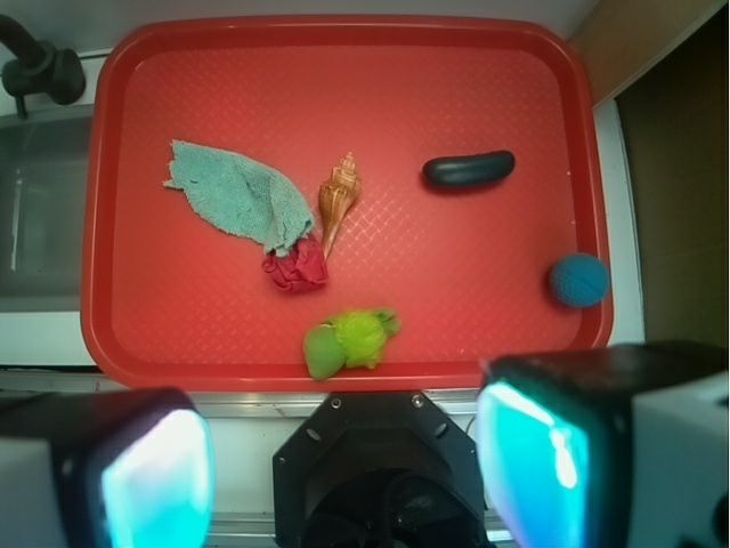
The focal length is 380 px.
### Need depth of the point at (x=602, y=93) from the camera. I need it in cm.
Along the camera's viewing axis, the point at (x=602, y=93) is 28.3 centimetres out.

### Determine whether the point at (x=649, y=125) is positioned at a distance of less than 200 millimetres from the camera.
no

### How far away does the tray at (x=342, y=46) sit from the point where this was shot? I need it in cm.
The tray at (x=342, y=46) appears at a camera distance of 30.9 centimetres.

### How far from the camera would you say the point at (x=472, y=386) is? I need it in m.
Along the camera's viewing axis, the point at (x=472, y=386) is 0.274 metres out.

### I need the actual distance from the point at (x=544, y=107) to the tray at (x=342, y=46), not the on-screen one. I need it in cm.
The vector from the point at (x=544, y=107) to the tray at (x=342, y=46) has a length of 17.8 centimetres.

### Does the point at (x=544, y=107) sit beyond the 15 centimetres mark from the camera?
yes

